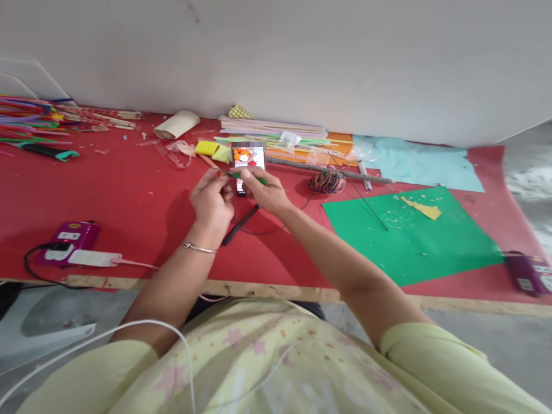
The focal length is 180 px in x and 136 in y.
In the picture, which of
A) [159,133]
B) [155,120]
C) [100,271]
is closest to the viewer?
[100,271]

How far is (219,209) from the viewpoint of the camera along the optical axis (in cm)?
29.6

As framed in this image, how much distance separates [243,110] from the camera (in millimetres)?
484

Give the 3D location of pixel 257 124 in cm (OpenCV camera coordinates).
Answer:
(-5.6, -30.2, 49.6)

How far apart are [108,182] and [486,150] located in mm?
1067

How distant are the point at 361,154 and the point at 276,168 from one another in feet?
0.84

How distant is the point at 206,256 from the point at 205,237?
1.64 inches

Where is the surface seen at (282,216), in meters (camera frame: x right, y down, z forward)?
(0.010, 0.023, 0.329)

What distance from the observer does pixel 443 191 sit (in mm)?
568

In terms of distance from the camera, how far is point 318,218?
1.460 ft

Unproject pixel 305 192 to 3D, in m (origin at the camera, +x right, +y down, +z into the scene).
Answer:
(0.071, -0.047, 0.471)

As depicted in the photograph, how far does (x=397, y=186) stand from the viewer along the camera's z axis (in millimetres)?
543

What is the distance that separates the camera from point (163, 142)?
44.4 cm

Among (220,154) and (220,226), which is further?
(220,154)

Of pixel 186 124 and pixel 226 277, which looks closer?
pixel 226 277

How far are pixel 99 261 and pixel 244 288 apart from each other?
0.26 metres

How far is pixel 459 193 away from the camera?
57.9 centimetres

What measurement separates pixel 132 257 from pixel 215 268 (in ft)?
0.54

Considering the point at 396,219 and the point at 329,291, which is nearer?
the point at 329,291

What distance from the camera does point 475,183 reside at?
610 mm

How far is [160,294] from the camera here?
23.8 centimetres

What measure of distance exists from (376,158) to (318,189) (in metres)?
0.26

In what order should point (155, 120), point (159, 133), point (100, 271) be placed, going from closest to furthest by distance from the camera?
1. point (100, 271)
2. point (159, 133)
3. point (155, 120)
